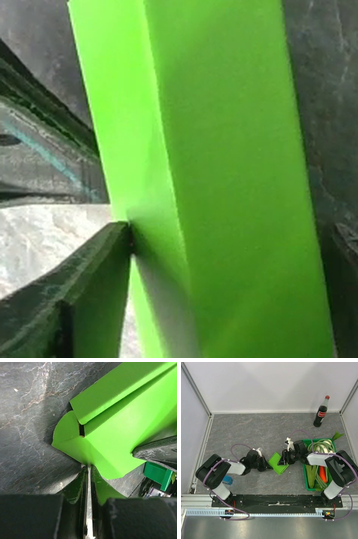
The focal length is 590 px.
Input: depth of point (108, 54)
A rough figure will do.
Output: 5 inches
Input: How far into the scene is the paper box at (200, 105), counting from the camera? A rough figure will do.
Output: 4 inches
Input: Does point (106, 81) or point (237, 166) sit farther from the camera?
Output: point (106, 81)
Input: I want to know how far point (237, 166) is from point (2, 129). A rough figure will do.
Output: 4 inches
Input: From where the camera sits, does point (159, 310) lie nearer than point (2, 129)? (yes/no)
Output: yes
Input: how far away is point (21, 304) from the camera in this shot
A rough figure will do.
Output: 4 inches
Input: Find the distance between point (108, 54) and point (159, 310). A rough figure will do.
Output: 2 inches
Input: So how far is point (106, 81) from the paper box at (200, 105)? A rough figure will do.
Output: 2 inches
